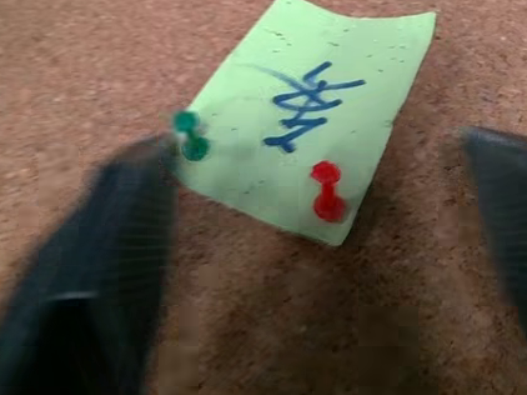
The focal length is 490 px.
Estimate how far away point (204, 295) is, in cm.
9.5
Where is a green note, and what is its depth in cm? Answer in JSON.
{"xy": [344, 70], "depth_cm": 13.0}
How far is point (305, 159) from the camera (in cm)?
11.3
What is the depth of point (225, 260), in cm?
9.9
